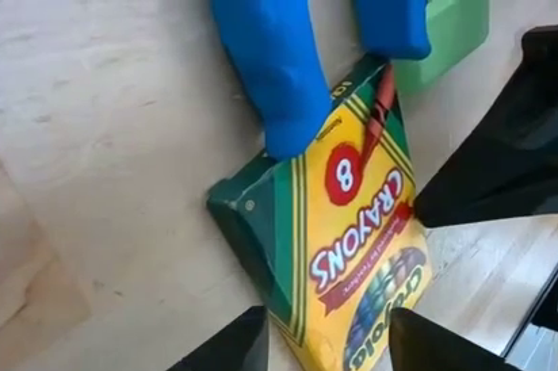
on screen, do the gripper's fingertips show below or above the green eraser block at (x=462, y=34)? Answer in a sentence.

The gripper's fingertips appear below the green eraser block at (x=462, y=34) in the 2D image.

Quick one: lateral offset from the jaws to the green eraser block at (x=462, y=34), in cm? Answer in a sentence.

The horizontal offset in the image from the tool tip to the green eraser block at (x=462, y=34) is 5.3 cm to the right.

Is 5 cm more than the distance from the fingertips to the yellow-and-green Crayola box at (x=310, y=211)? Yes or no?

yes

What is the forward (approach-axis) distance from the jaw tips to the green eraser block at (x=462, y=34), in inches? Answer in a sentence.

The fingertips would draw level with the green eraser block at (x=462, y=34) after a forward move of 3.1 in.

